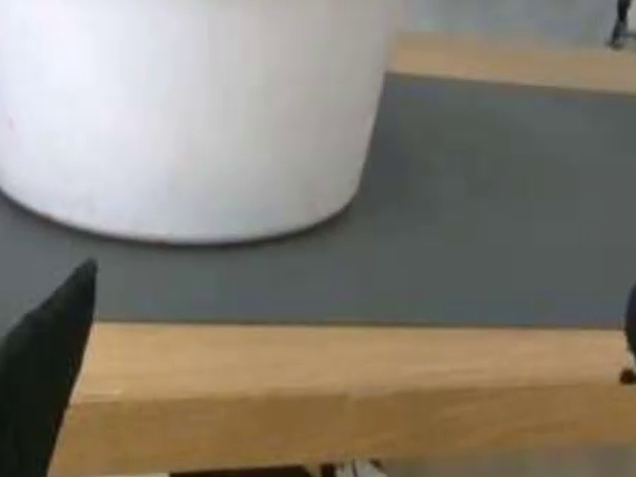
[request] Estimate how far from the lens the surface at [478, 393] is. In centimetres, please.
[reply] Looks like 25.0 centimetres.
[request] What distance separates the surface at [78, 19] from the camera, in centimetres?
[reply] Maybe 25.2 centimetres.
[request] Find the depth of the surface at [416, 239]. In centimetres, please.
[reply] The camera is 33.8 centimetres from the surface at [416, 239].
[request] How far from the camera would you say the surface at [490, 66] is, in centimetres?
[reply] The depth is 72.9 centimetres.
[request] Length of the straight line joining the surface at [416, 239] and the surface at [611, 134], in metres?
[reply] I'd say 0.282 metres.
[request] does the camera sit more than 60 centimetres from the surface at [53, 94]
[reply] No.
